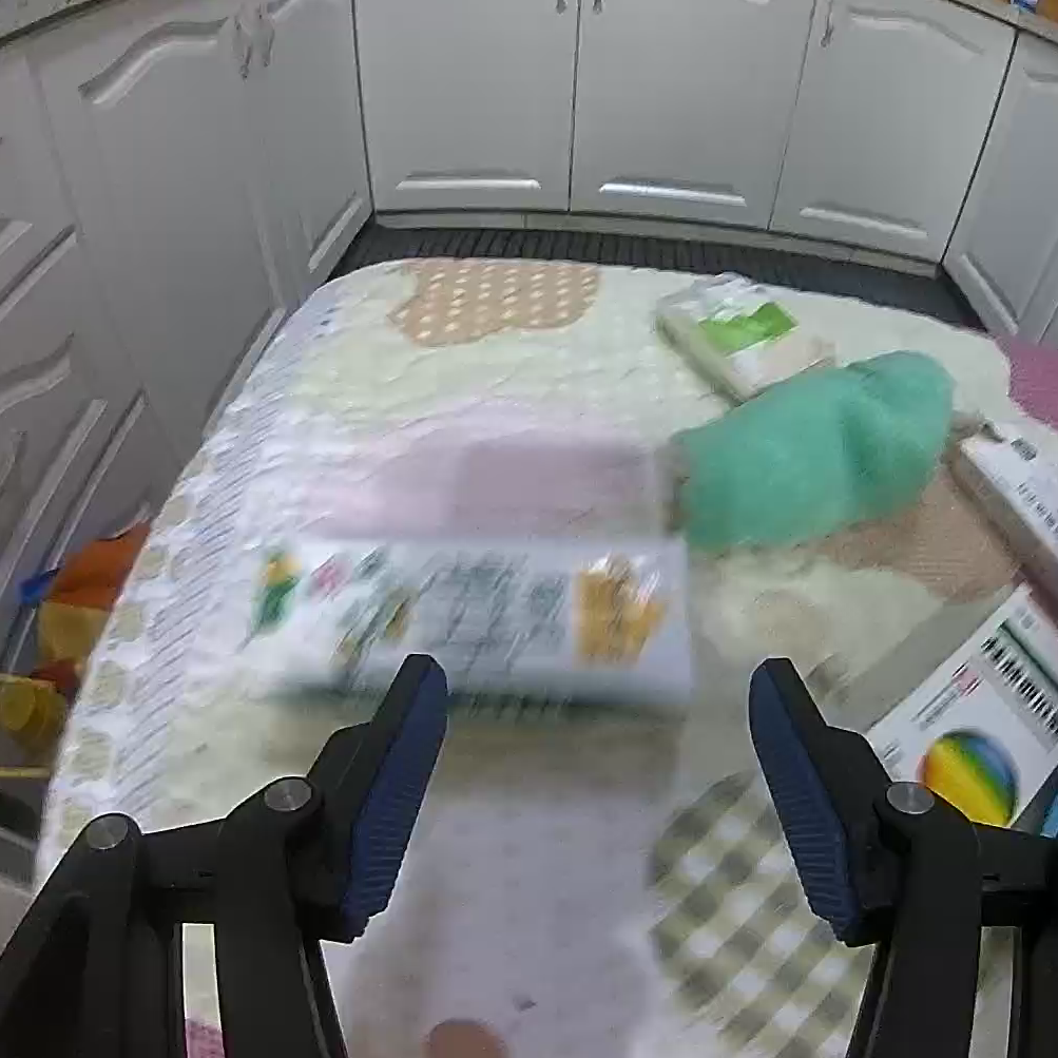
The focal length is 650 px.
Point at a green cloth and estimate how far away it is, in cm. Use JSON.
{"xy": [830, 448], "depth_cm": 20.4}
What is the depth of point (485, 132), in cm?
119.9
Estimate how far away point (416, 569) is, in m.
0.17
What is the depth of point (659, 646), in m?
0.16
